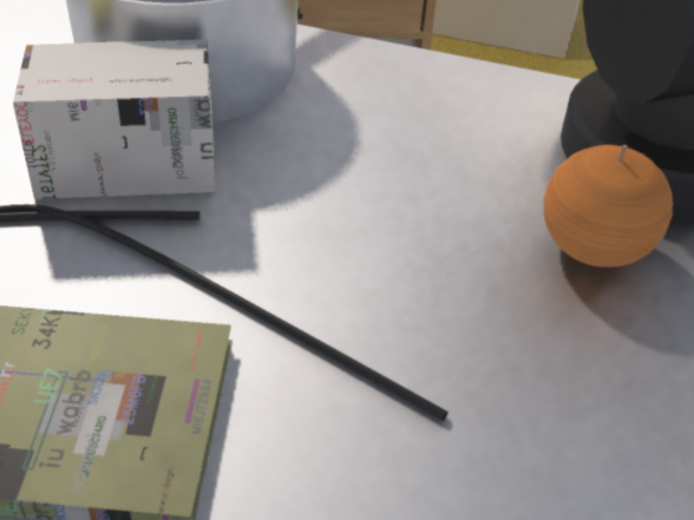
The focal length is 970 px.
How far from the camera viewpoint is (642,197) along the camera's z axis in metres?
0.551

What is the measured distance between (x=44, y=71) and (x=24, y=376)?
0.203 metres

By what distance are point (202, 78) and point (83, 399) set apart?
0.217 m

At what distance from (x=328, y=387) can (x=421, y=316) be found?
7.6 centimetres

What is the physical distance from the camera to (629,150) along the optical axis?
1.886 ft

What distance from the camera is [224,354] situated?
0.512 m

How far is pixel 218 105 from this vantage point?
680mm

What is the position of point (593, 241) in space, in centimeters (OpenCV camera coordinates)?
(14.1, -1.1, 56.0)

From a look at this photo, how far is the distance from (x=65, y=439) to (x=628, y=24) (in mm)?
405

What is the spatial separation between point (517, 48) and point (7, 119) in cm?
205.1

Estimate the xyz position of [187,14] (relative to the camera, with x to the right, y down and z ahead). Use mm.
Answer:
(-103, -159, 624)

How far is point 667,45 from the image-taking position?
1.847 feet

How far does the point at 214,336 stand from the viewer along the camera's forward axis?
20.52 inches

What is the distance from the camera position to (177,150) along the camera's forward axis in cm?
60.5

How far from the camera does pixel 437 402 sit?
20.19 inches

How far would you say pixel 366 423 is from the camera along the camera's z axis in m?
0.500

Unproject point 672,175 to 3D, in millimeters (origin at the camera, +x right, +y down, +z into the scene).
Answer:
(203, -53, 613)

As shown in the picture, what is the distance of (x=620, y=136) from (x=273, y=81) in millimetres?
245
